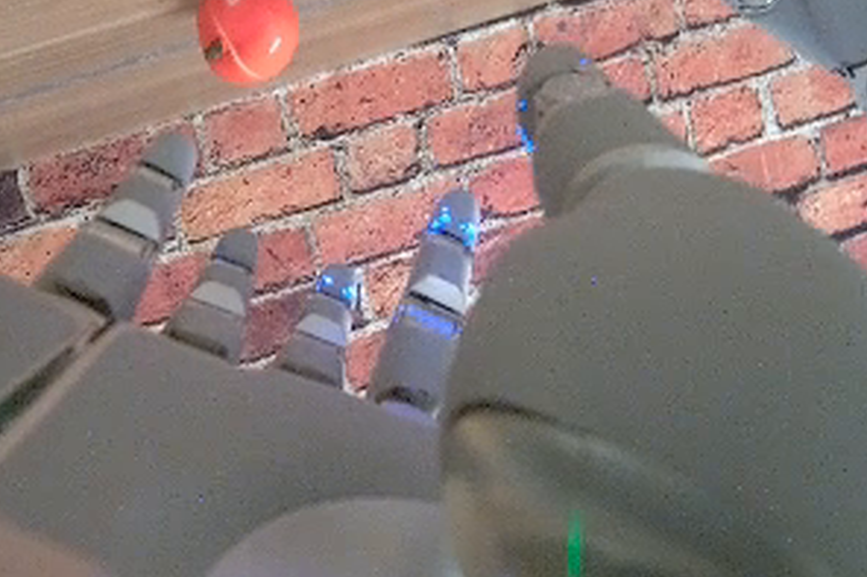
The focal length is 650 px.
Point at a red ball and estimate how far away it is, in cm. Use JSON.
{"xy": [250, 27], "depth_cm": 36.1}
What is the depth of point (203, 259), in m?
0.738
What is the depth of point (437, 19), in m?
0.655
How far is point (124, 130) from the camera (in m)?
0.700
